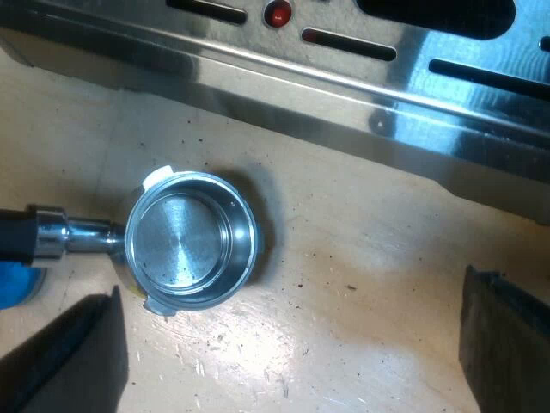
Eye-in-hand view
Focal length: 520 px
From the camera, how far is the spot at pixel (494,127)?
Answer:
approx. 6.9 inches
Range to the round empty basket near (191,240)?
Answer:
approx. 9.3 inches
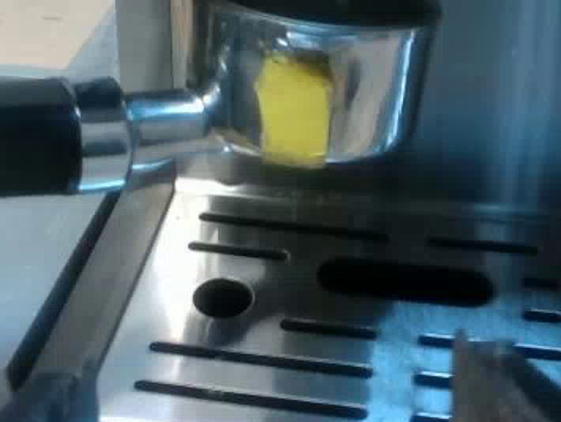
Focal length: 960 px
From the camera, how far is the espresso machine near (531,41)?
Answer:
approx. 11.9 inches
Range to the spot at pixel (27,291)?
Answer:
approx. 12.5 inches
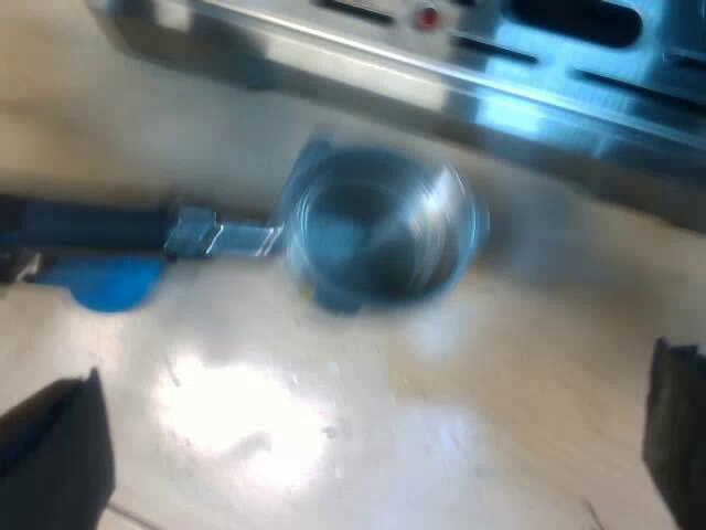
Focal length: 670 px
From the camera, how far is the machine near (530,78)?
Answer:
approx. 10.5 inches
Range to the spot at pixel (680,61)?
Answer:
approx. 10.1 inches
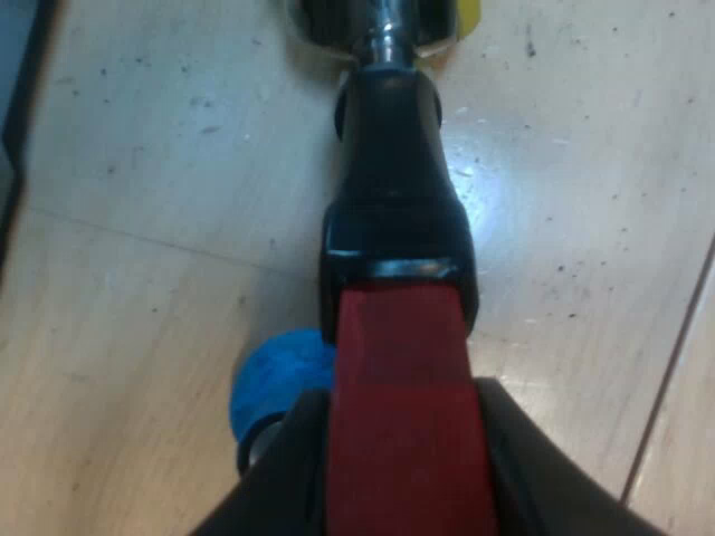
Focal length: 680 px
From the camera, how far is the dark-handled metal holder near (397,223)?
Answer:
approx. 5.0 inches
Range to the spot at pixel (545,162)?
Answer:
approx. 9.1 inches
